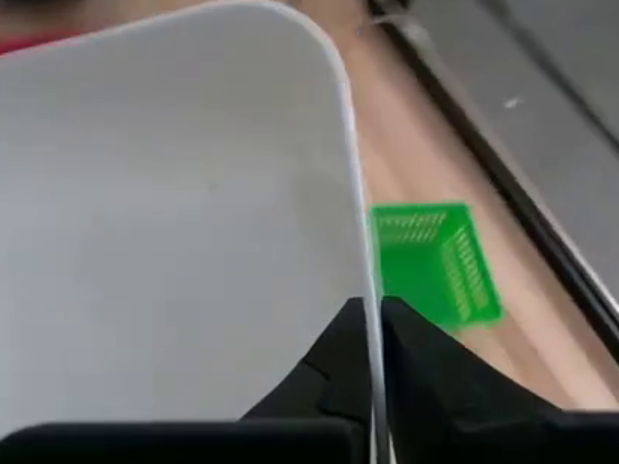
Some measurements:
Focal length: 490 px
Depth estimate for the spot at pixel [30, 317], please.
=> Approximately 131 millimetres.
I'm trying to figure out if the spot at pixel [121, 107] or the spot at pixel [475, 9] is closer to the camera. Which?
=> the spot at pixel [121, 107]
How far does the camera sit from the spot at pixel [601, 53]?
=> The camera is 2244 millimetres from the spot at pixel [601, 53].
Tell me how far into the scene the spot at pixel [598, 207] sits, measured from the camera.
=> Looks like 1792 millimetres.
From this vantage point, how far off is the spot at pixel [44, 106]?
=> 132 millimetres or so.
